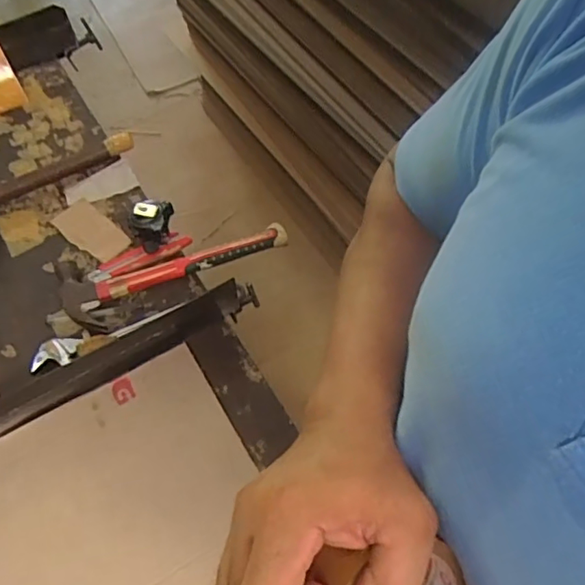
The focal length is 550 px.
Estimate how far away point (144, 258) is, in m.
0.79
